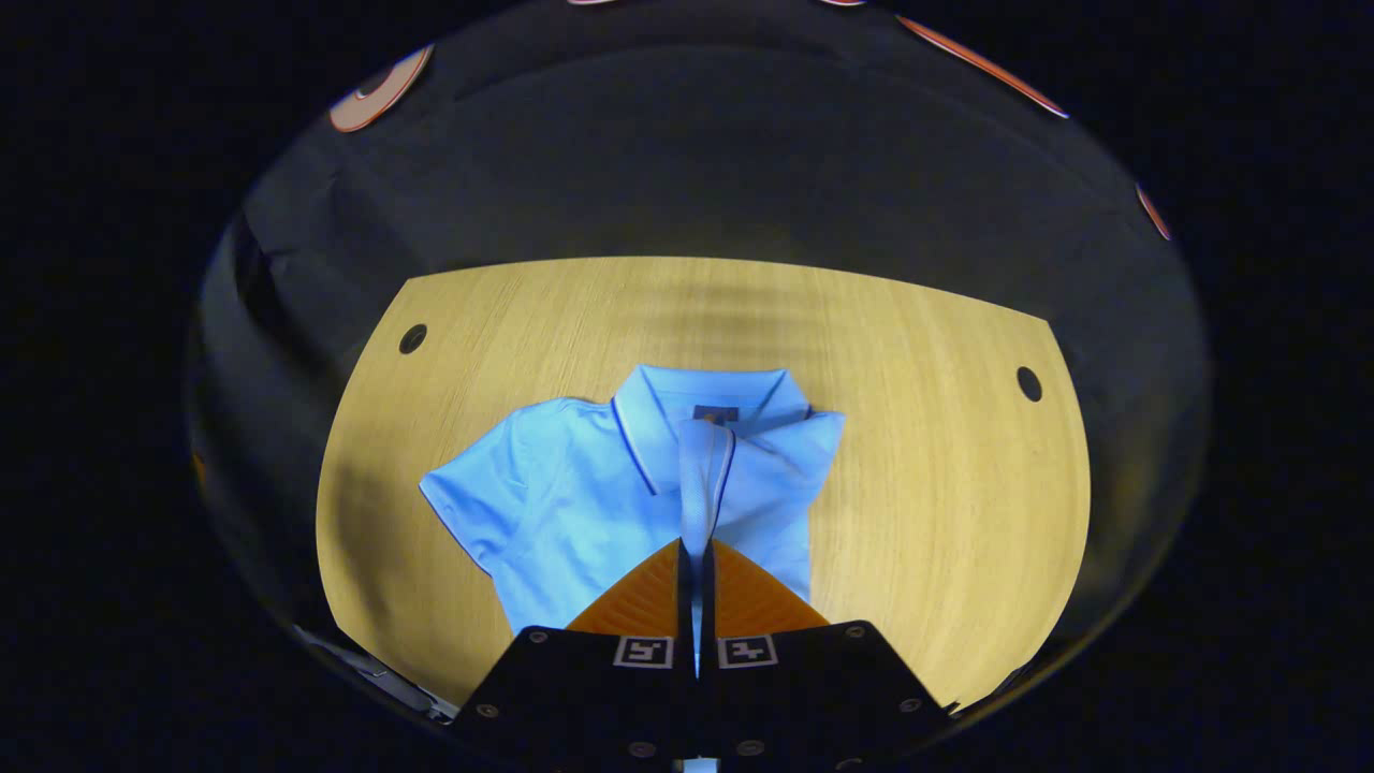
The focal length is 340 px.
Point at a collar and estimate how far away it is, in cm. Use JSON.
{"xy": [756, 400], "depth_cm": 29.8}
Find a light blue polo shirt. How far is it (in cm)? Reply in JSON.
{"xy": [641, 495], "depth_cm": 26.2}
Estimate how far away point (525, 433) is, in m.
0.293
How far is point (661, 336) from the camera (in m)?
0.341
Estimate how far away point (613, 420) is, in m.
0.295
